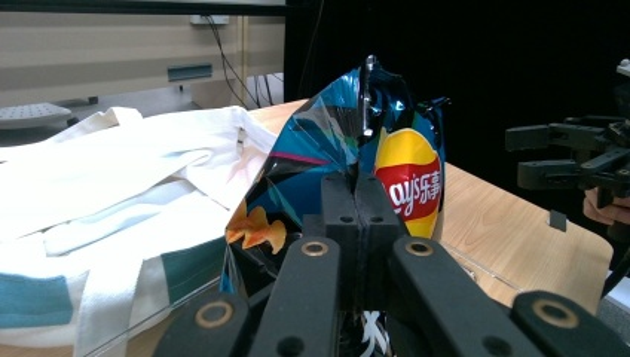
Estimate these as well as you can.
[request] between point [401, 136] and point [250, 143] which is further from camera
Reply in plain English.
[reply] Given point [401, 136] and point [250, 143], the farther one from the lens is point [250, 143].
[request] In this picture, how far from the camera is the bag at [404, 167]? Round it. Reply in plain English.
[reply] The depth at the bag at [404, 167] is 5 inches.
